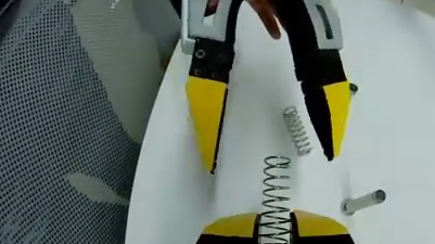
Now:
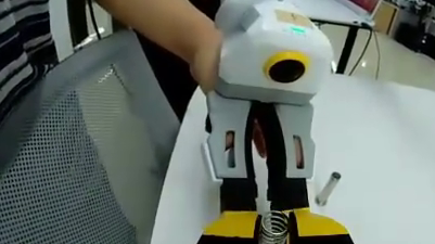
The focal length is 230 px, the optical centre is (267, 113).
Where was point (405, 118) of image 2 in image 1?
[429, 47]
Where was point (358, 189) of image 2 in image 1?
[375, 108]
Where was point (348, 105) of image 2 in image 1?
[371, 21]
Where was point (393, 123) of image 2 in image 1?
[416, 48]
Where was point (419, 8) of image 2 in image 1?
out of view
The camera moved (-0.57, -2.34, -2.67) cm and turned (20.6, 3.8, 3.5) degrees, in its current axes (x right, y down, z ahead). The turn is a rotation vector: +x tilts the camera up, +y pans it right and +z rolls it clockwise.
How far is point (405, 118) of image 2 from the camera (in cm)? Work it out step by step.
In image 1: (429, 47)
Lens distortion: too large to triangulate
Depth by eye: about 47.6 cm
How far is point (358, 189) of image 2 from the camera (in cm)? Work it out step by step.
In image 1: (375, 108)
Lens distortion: too large to triangulate
Depth by eye: about 30.2 cm
